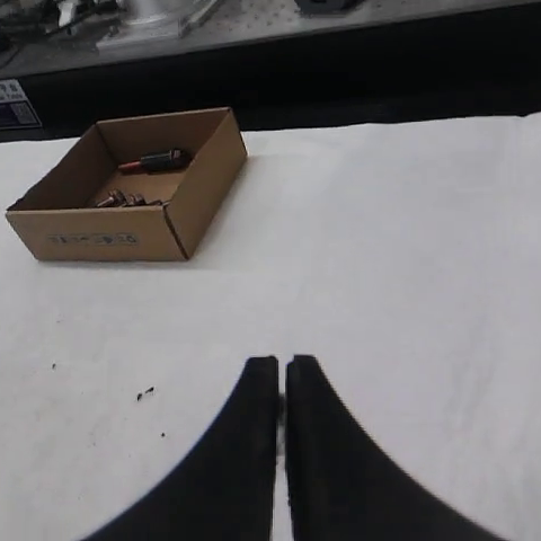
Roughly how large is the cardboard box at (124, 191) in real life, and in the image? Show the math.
Real size ≈ 18.1 cm
Endpoints: (14, 204), (233, 180)
Apparent size = √((233 - 14)² + (204 - 180)²) = 220 px
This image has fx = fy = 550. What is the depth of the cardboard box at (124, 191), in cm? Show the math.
Depth = focal length · real size / apparent size = 550 · 18.1 / 220 = 45.2 cm
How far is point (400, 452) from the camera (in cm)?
27.0
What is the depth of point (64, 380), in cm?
36.1
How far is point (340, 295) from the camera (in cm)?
35.9
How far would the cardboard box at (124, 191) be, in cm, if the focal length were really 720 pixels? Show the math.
Depth = focal length · real size / apparent size = 720 · 18.1 / 220 = 59.2 cm
